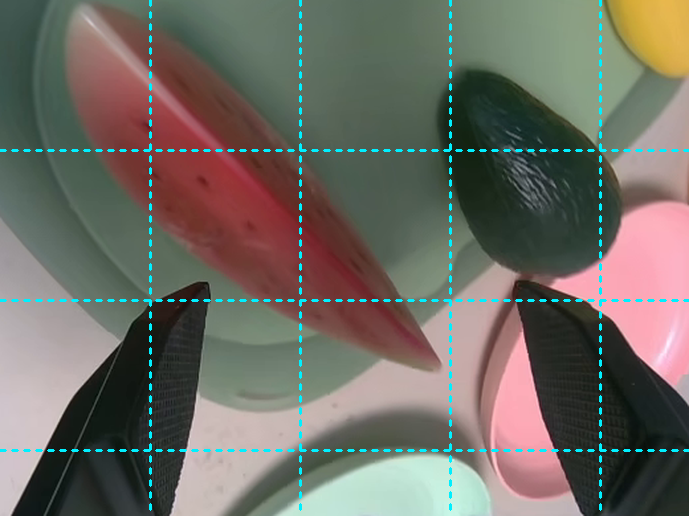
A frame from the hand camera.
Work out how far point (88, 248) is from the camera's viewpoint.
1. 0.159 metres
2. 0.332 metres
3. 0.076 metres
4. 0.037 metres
1

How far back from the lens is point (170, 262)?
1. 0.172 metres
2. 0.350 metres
1

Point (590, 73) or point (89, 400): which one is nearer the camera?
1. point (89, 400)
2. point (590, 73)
1

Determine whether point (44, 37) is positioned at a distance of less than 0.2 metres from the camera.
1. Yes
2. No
1

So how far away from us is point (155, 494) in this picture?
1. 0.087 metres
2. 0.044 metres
1

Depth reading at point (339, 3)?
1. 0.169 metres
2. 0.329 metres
1

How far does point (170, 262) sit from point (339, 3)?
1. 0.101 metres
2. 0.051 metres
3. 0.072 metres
1

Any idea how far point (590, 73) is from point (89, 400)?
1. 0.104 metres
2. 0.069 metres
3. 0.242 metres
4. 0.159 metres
3

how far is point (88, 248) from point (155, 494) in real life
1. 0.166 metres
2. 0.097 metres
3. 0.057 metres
2

